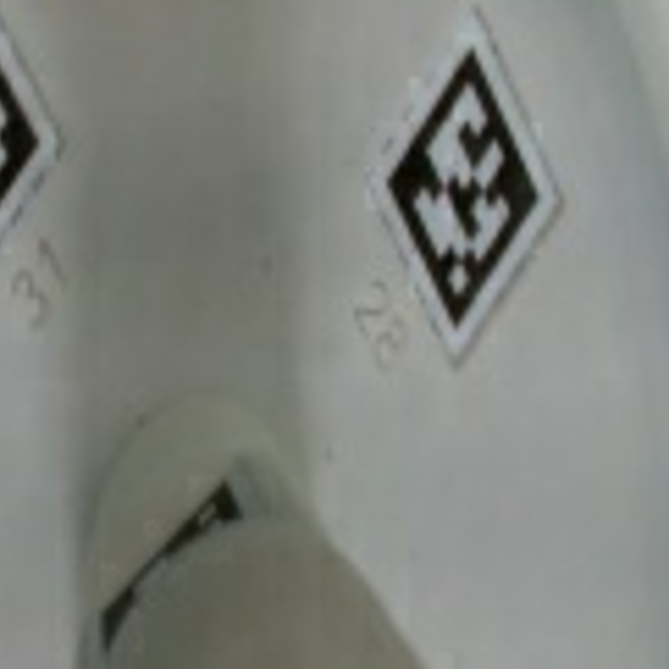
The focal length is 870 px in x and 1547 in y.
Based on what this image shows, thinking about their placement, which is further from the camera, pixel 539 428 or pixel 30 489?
pixel 539 428

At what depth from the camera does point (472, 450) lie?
16.3 centimetres

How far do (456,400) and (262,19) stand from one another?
0.170 ft

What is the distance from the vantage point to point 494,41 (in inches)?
6.24

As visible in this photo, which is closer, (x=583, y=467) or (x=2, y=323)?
(x=2, y=323)

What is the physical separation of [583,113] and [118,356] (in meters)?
0.085

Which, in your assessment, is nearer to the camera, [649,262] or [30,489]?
[30,489]

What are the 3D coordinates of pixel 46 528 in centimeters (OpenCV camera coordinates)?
(-5.0, 1.9, 14.6)

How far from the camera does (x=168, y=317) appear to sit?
14.9cm

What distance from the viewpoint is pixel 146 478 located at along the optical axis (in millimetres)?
142

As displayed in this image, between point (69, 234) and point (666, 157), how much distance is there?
10.4cm

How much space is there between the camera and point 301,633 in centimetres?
7.7

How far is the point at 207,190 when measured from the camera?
149 millimetres

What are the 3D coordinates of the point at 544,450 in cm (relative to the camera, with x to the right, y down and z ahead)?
(3.8, 1.2, 16.6)

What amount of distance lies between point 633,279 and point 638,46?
2.3 cm

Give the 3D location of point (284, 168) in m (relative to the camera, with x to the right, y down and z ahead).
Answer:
(-0.009, -0.016, 0.152)

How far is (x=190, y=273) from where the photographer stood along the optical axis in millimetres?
149

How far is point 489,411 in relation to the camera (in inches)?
6.42

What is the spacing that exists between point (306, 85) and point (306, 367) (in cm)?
2.7

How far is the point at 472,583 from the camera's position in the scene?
0.165 m
